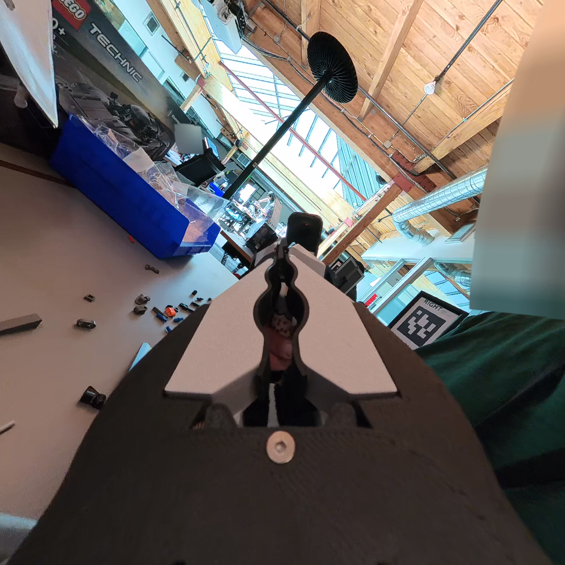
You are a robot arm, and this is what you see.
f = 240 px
Of the two, pixel [514, 401] and pixel [109, 24], the one nearest the camera is pixel [514, 401].
Pixel [299, 285] lies at roughly 0.105 meters from the camera.
Between pixel [475, 367] and pixel [163, 318], the distance is 0.381 meters.
The vector from pixel [514, 401] to pixel [334, 265] has a length of 2.643 meters.
